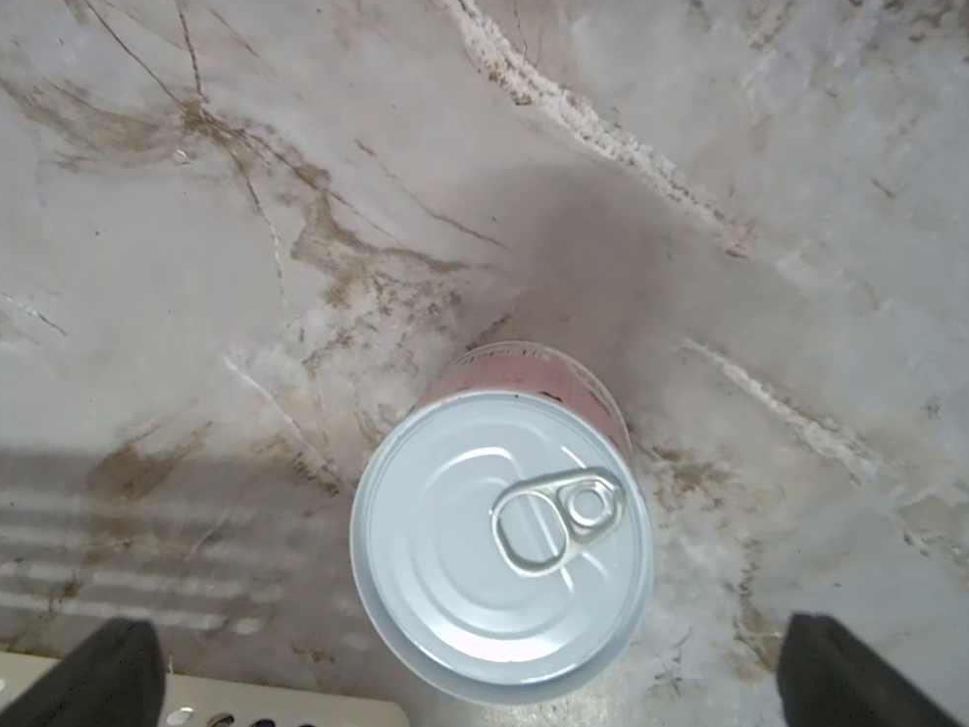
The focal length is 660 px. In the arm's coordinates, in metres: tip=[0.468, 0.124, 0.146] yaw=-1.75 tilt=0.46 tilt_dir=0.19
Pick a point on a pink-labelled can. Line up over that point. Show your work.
Pink-labelled can: pixel (498, 513)
Spot straight below the gripper: (526, 490)
Offset right in the image ~ -0.006 m
Offset up in the image ~ -0.006 m
Image right, in the arm's axes = (cos(yaw), sin(yaw)) = (cos(-1.75), sin(-1.75)) = (-0.178, -0.984)
Image up, in the arm's axes = (-sin(yaw), cos(yaw)) = (0.984, -0.178)
Move = offset right * image right + offset up * image up = -0.006 * (-0.178, -0.984) + (-0.006) * (0.984, -0.178) = (-0.005, 0.007) m
Goal = tip + move = (0.468, 0.124) + (-0.005, 0.007) = (0.463, 0.131) m
Length of the move = sqrt((-0.005)**2 + 0.007**2) = 0.009 m
Lined up to begin with (within 0.02 m)? 0.009 < 0.02, so yes
